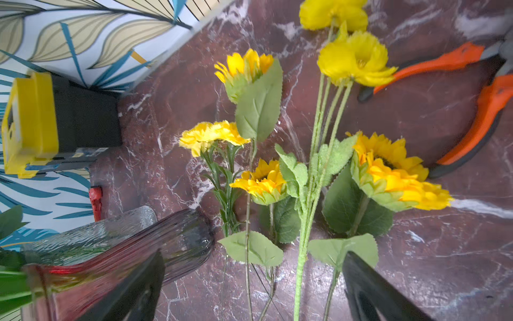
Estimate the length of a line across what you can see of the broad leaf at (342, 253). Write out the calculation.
Physical size ≈ 6.9 cm
Opposite edges: (313, 257), (377, 249)
Size in pixels = √((377 − 313)² + (257 − 249)²) = 64 px
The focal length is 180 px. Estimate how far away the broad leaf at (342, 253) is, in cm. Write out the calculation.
Depth = focal length × physical size / size in pixels = 180 × 6.9 / 64 = 19.4 cm
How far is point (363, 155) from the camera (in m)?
0.167
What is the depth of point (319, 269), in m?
0.241
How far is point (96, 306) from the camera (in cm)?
6.3
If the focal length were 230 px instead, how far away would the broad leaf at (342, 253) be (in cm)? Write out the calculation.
Depth = focal length × physical size / size in pixels = 230 × 6.9 / 64 = 24.8 cm
